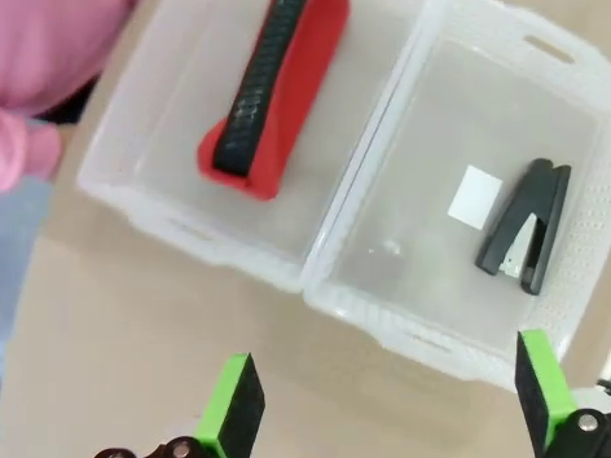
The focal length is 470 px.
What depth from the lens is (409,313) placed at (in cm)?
41.2

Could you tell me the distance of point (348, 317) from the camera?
0.352 meters

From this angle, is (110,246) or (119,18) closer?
(110,246)

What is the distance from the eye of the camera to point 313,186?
42.5cm

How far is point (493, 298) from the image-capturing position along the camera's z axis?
40.7 centimetres

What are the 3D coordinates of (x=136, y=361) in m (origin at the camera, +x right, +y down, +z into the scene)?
(-0.173, 0.134, 0.445)

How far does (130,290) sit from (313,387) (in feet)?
0.666

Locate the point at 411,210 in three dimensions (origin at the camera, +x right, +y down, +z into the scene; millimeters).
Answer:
(95, -17, 415)

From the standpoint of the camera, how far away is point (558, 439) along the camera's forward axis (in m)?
0.083

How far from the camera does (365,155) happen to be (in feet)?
1.144

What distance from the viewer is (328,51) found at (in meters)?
0.395

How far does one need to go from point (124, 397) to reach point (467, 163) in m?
0.414

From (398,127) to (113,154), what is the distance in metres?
0.256

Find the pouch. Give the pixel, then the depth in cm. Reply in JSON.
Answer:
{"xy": [276, 83], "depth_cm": 32.3}

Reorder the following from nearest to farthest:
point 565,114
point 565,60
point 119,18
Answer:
point 565,60 → point 565,114 → point 119,18

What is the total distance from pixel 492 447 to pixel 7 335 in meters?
1.688

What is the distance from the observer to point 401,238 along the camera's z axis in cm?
41.6

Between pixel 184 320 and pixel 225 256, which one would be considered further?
pixel 184 320

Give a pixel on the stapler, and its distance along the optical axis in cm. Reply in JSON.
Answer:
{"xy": [528, 228], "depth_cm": 40.4}
